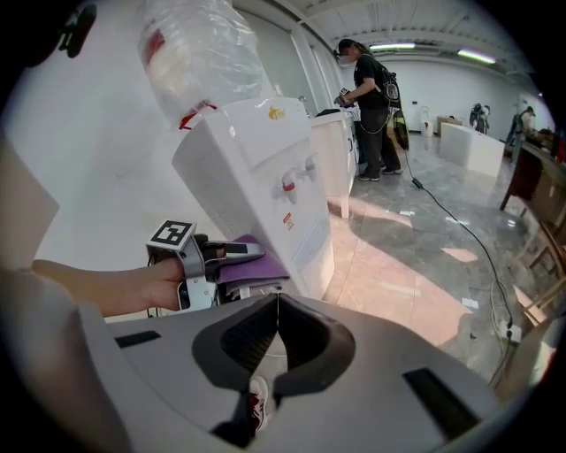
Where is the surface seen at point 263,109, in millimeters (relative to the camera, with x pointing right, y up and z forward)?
(-33, 206, 188)

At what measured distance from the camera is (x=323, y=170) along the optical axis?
92.9cm

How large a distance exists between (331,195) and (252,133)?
38.48 inches

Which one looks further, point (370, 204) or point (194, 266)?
point (370, 204)

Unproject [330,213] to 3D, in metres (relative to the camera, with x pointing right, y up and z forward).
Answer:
(0.438, 0.125, 1.184)

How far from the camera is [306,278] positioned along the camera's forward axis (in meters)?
0.433

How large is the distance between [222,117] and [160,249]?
20.4cm

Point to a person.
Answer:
(366,89)

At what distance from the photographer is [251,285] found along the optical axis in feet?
0.638

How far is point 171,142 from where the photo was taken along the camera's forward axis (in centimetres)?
42.8

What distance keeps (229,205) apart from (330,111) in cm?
163.3

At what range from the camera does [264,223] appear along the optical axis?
0.814 ft

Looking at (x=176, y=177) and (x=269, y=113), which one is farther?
(x=176, y=177)

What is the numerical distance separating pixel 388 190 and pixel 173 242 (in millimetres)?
1658

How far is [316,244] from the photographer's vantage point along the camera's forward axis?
0.402m

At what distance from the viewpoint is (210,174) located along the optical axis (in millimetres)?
211

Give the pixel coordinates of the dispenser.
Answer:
(264, 186)

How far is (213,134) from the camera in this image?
14.3 centimetres

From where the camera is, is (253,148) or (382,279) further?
(382,279)

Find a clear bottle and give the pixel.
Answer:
[191, 53]
